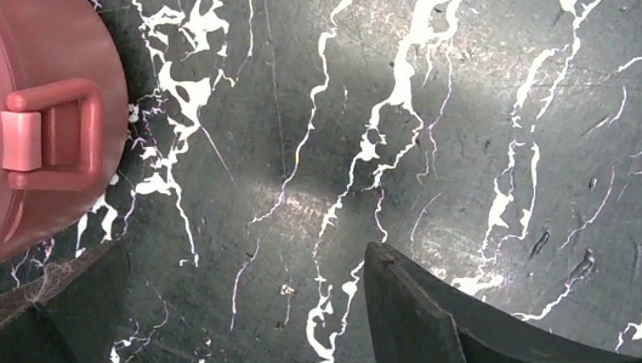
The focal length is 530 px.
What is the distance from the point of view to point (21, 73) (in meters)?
0.16

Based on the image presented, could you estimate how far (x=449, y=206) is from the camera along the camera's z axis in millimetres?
252

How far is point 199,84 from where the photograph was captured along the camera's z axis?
0.25 metres

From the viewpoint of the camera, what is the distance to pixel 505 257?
254 millimetres

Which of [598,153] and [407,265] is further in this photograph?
[598,153]

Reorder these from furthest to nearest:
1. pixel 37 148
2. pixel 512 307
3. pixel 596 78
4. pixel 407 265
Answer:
1. pixel 512 307
2. pixel 596 78
3. pixel 37 148
4. pixel 407 265

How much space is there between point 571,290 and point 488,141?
8.0cm

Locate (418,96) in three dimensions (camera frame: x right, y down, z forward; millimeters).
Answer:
(43, -38, 244)

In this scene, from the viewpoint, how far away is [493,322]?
0.293 feet

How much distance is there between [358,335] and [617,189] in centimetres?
13.6

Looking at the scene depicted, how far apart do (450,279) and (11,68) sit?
206mm

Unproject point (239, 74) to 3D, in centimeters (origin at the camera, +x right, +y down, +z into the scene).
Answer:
(-3.9, -5.1, 25.0)

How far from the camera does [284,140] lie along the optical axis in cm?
25.4

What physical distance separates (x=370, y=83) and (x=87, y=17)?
0.13 meters

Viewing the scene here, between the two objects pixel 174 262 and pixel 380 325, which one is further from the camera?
pixel 174 262

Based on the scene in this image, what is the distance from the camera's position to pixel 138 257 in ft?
0.90

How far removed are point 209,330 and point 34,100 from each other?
166mm

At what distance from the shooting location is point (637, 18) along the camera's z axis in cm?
22.9

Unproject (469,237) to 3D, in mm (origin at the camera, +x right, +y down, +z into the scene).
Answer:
(69, 26, 254)

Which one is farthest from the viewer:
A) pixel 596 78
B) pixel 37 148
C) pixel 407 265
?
pixel 596 78

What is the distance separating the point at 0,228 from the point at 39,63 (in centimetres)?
5.8

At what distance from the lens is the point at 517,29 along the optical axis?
234 mm

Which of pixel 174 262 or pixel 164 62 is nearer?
pixel 164 62
